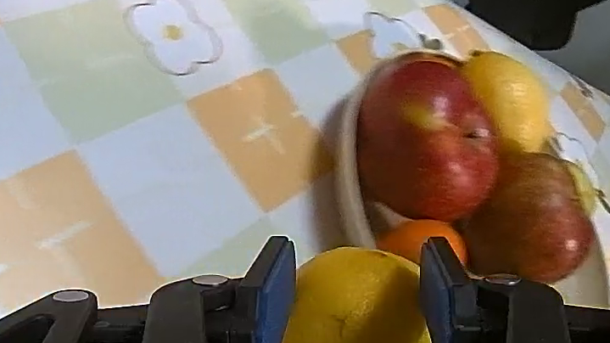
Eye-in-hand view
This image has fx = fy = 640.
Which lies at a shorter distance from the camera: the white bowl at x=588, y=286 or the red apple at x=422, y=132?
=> The red apple
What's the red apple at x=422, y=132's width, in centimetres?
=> 6.0 cm
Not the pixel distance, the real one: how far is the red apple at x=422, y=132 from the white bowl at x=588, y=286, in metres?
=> 0.172 m
